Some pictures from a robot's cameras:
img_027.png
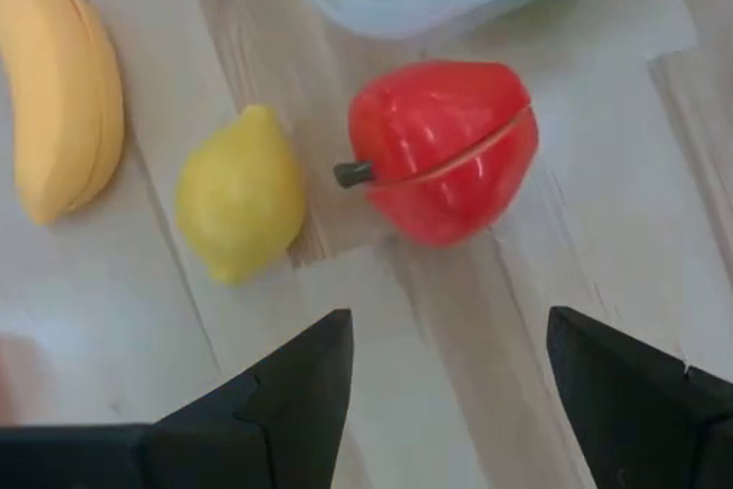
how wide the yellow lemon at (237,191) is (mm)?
45 mm
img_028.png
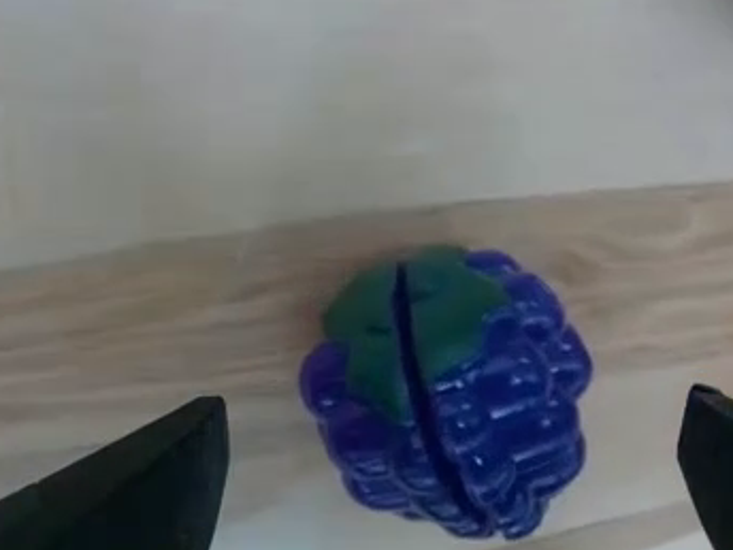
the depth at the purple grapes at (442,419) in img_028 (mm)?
102 mm
